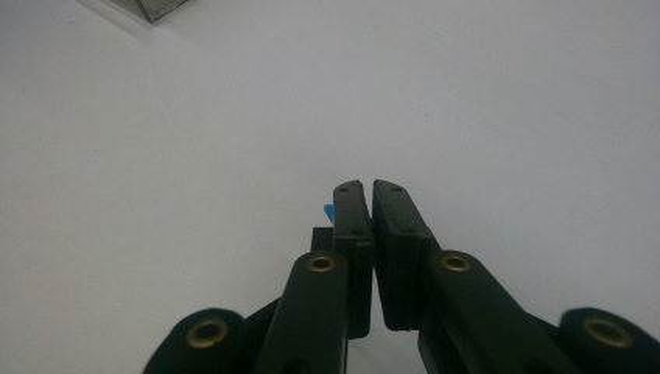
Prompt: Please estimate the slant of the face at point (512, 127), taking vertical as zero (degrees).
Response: 90°

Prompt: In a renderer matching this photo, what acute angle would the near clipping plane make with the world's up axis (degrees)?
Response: 59°

